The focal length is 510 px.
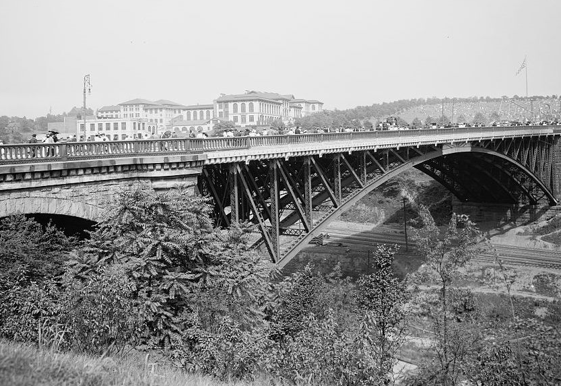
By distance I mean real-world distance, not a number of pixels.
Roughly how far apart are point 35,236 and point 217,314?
5475mm

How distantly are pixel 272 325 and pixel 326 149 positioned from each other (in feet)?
41.6

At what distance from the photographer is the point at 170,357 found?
41.9ft

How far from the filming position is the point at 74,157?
15668 mm

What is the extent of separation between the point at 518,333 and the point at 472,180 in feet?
137

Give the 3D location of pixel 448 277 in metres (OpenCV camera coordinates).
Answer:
(5.90, 2.95, 17.95)

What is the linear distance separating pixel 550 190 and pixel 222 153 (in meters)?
48.0

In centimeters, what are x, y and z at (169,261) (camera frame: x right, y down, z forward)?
(-314, 192, 1436)

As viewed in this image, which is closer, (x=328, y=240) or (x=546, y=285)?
(x=546, y=285)

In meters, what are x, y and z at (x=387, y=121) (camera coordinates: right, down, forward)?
(9.80, -6.53, 46.83)

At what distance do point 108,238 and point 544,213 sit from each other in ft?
177

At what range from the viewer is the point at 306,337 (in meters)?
14.1

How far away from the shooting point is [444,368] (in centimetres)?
1625

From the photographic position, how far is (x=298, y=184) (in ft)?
95.4

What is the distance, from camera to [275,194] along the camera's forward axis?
2358 cm

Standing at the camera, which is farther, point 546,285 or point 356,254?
point 356,254

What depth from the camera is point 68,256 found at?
47.1ft

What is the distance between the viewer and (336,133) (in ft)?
96.2

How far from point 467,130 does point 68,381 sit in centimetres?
4103

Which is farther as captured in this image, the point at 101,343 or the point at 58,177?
the point at 58,177

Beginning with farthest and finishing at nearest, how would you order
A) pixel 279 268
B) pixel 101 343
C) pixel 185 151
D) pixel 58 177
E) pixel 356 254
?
pixel 356 254 → pixel 279 268 → pixel 185 151 → pixel 58 177 → pixel 101 343

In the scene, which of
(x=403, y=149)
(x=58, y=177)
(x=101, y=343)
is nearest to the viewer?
(x=101, y=343)

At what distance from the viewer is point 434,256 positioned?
18914 millimetres
